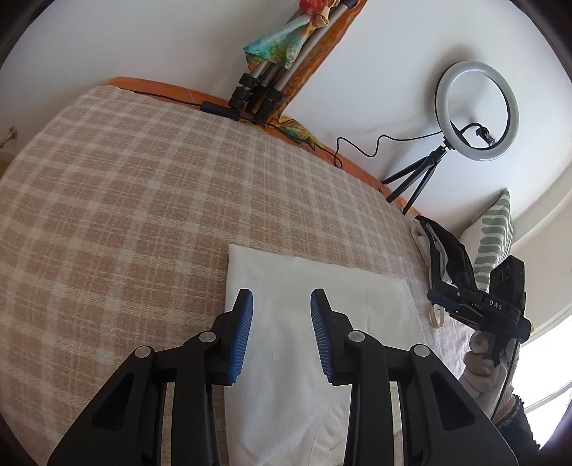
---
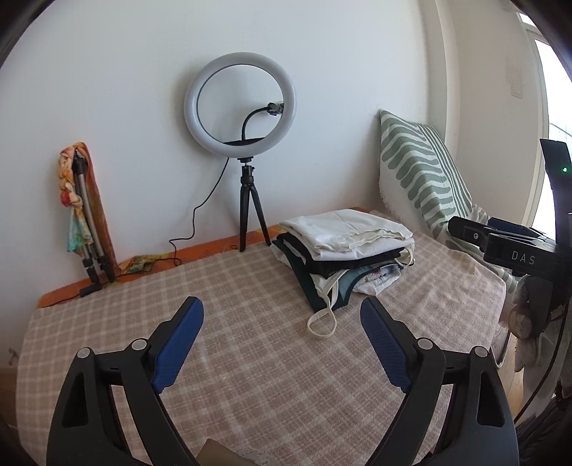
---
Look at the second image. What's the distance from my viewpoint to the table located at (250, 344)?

I'd say 0.302 m.

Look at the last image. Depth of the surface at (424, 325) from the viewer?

Close to 0.317 m.

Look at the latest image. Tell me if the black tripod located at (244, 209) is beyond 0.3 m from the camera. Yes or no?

yes

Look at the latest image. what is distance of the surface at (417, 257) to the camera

Somewhere near 0.509 m.

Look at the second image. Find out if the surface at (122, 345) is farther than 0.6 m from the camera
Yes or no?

no

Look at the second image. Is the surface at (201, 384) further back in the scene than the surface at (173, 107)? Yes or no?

no

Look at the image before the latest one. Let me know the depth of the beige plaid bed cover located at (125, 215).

Somewhere near 0.149 m.

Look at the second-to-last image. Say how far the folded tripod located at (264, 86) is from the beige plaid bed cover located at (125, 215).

Somewhere around 0.291 m.

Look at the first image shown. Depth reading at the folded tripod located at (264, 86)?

Its depth is about 0.298 m.

